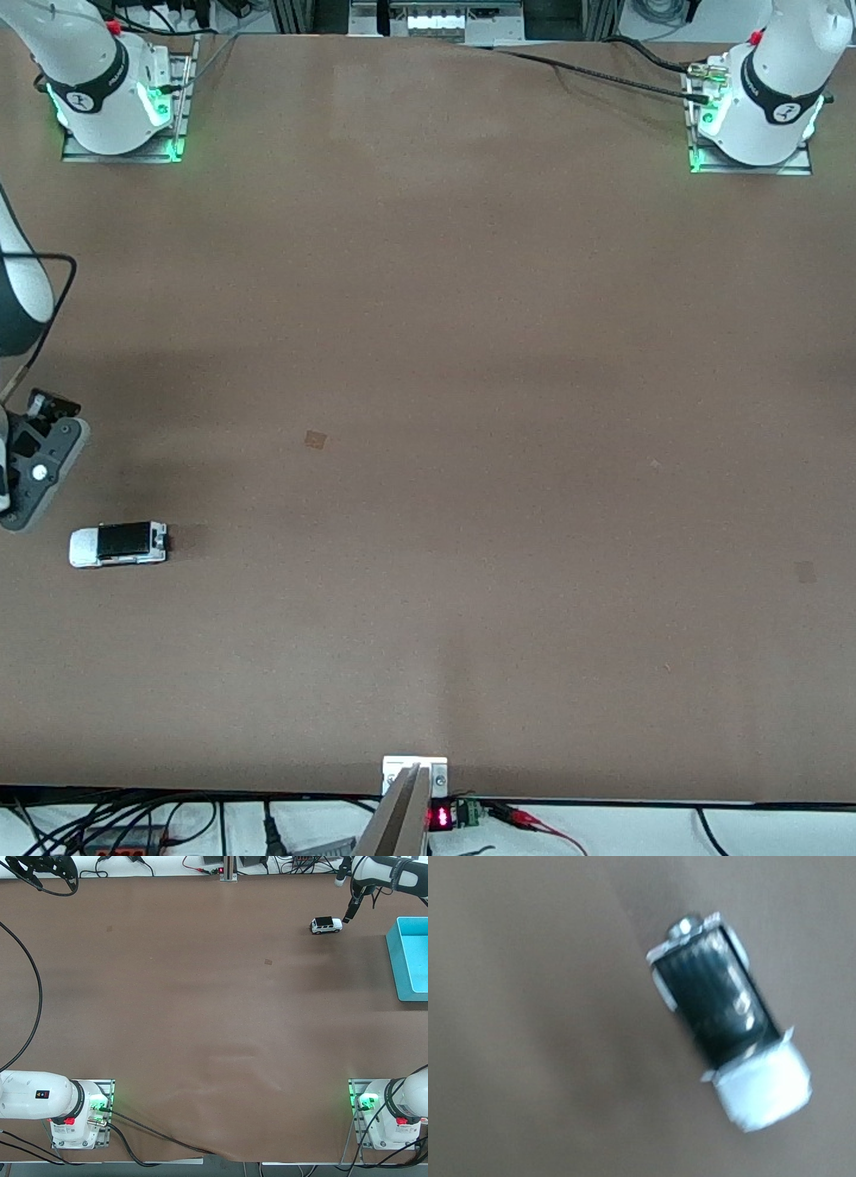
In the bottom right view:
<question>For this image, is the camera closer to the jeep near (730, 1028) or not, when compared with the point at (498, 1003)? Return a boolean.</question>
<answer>true</answer>
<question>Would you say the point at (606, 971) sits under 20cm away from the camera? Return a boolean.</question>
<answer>false</answer>
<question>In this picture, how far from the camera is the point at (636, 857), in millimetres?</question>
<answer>The point at (636, 857) has a depth from the camera of 289mm.</answer>
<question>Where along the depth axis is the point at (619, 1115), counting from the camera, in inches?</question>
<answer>The camera sees the point at (619, 1115) at a depth of 12.3in.</answer>
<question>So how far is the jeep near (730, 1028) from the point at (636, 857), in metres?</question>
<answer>The segment joining the jeep near (730, 1028) and the point at (636, 857) has a length of 0.122m.</answer>
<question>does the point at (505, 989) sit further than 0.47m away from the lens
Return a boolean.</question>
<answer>false</answer>
